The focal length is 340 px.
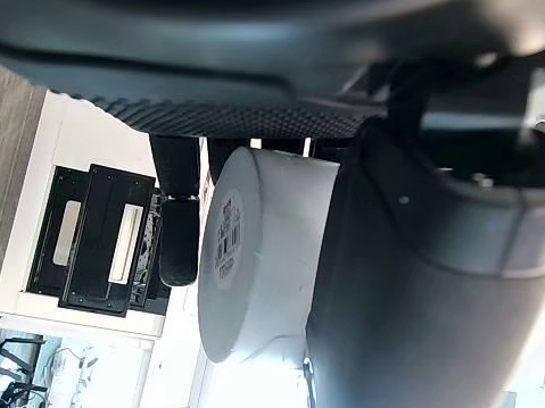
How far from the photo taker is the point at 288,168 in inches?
3.58

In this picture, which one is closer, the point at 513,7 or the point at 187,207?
the point at 513,7

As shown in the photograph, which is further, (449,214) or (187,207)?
(187,207)

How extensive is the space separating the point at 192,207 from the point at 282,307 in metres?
0.077

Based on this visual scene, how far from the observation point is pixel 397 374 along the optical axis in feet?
0.161

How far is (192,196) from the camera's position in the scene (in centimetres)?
14.2

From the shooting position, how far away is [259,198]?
3.24 inches

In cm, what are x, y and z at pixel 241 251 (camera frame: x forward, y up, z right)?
(8.5, -1.2, -0.8)

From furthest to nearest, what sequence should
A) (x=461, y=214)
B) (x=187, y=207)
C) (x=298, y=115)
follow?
1. (x=187, y=207)
2. (x=298, y=115)
3. (x=461, y=214)

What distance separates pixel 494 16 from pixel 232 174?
0.073 m

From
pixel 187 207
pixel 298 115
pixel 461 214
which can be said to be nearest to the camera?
pixel 461 214

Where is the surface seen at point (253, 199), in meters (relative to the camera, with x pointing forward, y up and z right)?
(0.086, 0.001, -0.005)

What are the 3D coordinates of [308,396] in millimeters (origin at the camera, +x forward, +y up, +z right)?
(66, -39, 7)

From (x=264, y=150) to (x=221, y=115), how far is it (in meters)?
0.022

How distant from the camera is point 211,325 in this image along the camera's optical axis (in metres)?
0.095

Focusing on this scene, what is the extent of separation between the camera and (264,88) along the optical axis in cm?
5.2

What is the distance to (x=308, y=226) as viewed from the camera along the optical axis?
81 millimetres

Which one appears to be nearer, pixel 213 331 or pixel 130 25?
pixel 130 25

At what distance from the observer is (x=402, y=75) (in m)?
0.049

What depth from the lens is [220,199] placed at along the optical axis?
0.365 ft

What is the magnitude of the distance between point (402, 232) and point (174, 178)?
107mm

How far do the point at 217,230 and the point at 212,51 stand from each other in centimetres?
6.7

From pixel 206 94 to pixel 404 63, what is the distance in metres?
0.029
